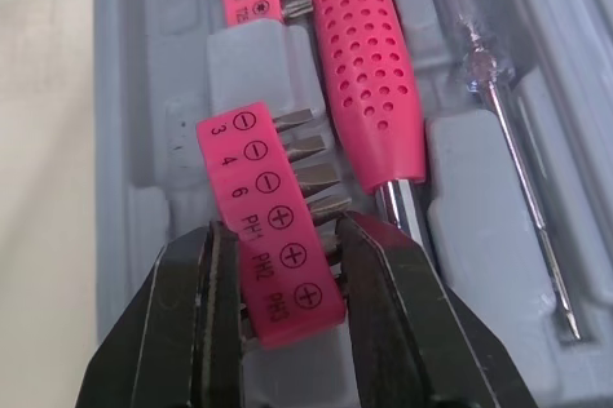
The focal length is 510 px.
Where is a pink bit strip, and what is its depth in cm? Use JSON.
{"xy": [268, 199], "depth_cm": 10.0}
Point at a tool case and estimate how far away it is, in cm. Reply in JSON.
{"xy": [159, 39], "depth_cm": 15.9}
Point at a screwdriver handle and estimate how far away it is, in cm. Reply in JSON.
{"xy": [358, 39], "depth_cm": 12.6}
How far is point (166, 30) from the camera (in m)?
0.159
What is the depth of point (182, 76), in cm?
15.1
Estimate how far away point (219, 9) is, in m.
0.155
